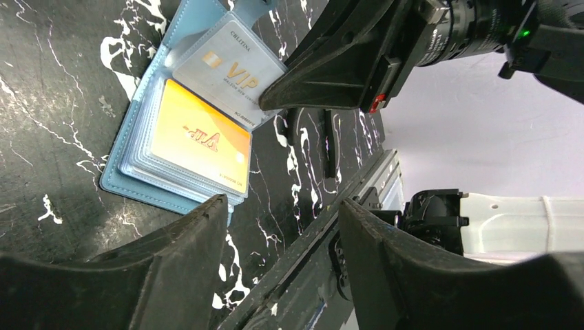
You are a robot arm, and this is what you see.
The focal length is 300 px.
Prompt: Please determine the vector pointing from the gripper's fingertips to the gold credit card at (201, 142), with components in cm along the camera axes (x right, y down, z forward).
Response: [-5.7, -3.5, 5.8]

